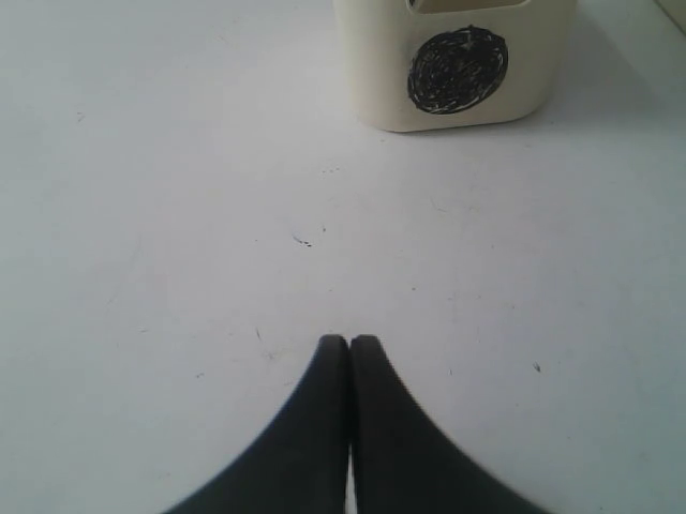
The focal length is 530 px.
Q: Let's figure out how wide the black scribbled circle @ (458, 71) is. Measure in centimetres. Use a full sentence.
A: In reality, the black scribbled circle @ (458, 71) is 6.4 centimetres wide.
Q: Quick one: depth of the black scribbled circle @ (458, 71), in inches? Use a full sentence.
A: The z-distance from the camera to the black scribbled circle @ (458, 71) is 13.9 inches.
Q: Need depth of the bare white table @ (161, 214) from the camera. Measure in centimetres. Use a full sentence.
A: From the lens, the bare white table @ (161, 214) is about 35.0 centimetres away.
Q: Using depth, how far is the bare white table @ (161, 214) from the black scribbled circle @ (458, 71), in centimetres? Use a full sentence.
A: As the crow flies, the bare white table @ (161, 214) to the black scribbled circle @ (458, 71) is 21.9 centimetres.
